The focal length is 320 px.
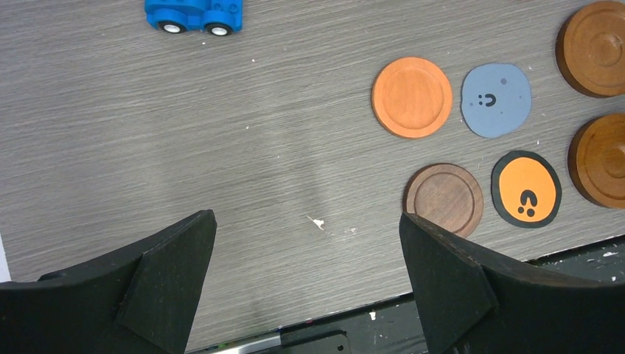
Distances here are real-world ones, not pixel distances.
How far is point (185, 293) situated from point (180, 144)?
254mm

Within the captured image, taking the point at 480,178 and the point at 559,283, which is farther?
the point at 480,178

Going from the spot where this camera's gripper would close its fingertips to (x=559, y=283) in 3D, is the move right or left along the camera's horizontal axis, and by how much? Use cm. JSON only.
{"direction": "right", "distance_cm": 5.1}

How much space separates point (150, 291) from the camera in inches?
3.49

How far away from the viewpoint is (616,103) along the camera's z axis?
0.370 metres

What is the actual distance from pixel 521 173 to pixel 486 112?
8.0 cm

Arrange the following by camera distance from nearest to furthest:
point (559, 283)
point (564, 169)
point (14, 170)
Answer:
point (559, 283)
point (14, 170)
point (564, 169)

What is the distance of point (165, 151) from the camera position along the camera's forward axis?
13.19 inches

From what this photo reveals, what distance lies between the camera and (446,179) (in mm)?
349

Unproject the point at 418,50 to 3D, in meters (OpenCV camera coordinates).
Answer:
(0.119, -0.143, 0.355)

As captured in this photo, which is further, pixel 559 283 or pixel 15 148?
pixel 15 148

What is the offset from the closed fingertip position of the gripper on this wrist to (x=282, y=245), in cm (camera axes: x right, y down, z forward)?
(-2.9, 5.4, 19.3)

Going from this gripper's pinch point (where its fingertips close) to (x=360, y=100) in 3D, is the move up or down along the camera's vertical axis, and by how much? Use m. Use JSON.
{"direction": "up", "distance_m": 0.103}

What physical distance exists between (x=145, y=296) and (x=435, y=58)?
14.47 inches

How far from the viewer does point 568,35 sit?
1.169 feet

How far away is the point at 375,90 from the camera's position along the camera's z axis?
1.131ft

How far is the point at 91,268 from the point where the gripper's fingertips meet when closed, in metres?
0.088

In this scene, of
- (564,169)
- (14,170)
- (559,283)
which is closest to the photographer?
(559,283)

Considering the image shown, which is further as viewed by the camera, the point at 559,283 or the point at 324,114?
the point at 324,114

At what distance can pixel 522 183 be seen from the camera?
1.176 ft

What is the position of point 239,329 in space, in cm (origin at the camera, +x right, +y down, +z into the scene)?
(-7.7, 16.2, 33.8)

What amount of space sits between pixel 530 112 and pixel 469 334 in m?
0.368

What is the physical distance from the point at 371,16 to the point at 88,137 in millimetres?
331

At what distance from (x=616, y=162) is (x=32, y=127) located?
2.104 feet

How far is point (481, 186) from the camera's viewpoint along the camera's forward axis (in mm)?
358

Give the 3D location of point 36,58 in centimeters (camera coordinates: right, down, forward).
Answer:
(-28.8, -12.4, 32.8)

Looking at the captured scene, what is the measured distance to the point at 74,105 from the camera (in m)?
0.329
